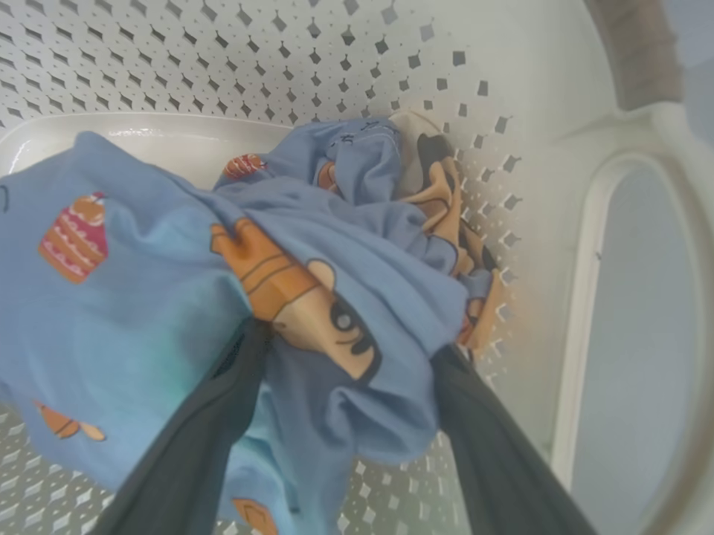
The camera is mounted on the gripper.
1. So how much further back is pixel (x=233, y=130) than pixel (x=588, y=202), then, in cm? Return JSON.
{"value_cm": 9.1}
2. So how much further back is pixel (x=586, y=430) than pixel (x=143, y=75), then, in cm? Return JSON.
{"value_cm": 7.6}
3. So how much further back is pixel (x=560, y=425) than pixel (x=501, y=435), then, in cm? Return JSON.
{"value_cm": 2.5}
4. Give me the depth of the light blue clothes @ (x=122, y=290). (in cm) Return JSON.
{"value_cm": 8.0}
